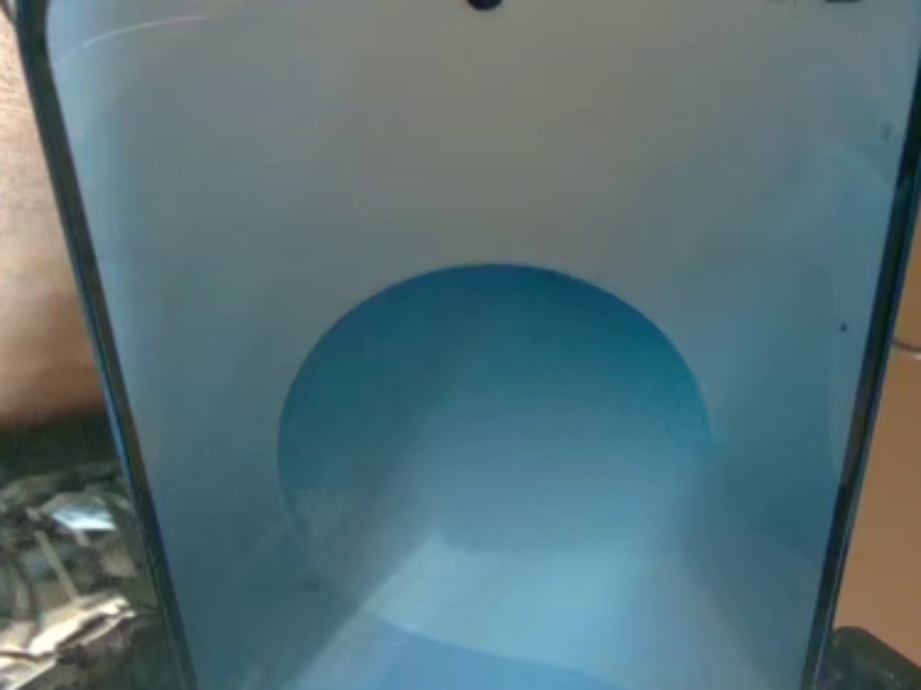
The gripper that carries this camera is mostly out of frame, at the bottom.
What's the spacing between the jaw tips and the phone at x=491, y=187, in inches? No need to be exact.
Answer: 2 in
